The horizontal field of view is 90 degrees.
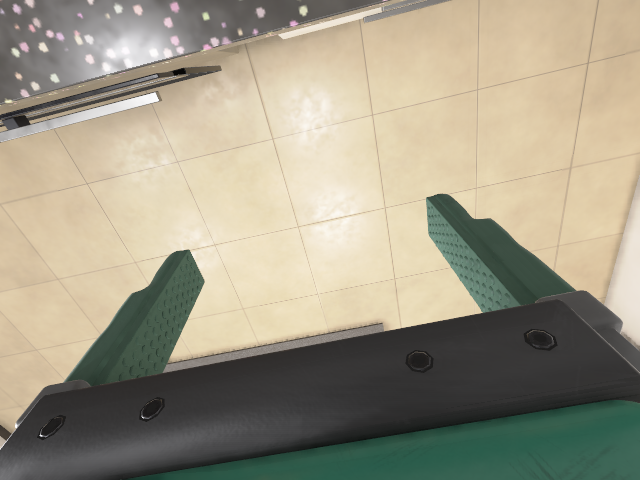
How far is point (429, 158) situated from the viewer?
1336 mm

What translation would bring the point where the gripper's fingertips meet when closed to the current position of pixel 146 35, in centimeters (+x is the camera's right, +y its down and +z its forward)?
(-18.1, -22.0, 19.3)

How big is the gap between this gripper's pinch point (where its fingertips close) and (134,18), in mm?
353

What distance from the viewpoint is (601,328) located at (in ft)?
0.23

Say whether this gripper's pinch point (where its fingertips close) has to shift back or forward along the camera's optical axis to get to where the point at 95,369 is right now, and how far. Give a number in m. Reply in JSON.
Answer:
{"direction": "back", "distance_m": 0.060}

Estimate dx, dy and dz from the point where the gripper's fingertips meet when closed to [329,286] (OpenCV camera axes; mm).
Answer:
(54, 236, 1488)

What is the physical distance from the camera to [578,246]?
5.159 feet

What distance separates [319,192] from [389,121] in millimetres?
399

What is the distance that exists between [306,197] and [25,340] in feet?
5.71

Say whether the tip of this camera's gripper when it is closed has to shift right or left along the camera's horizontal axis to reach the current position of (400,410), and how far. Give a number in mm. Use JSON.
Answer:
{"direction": "right", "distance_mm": 18}

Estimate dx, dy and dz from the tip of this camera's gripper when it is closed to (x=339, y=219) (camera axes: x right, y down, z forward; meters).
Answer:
(0.093, -0.093, 1.306)

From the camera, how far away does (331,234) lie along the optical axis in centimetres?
149.5

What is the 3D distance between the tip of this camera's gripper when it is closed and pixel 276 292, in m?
1.53

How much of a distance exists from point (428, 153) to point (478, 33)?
1.410ft

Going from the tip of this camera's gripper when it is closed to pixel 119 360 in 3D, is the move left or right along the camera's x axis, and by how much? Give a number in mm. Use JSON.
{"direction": "left", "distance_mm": 54}

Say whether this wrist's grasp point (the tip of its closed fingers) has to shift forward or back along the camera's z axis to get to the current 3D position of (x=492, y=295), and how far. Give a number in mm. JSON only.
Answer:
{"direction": "back", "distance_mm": 59}

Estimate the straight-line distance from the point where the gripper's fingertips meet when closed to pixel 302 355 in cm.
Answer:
9.1

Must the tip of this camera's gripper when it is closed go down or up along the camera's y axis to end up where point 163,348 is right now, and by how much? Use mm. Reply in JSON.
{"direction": "down", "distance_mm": 39}

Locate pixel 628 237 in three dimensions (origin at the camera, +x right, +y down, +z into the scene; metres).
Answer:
(1.454, -0.012, 1.520)

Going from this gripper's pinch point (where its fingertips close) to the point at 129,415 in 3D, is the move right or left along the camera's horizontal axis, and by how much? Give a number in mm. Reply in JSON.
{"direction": "left", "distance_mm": 31}
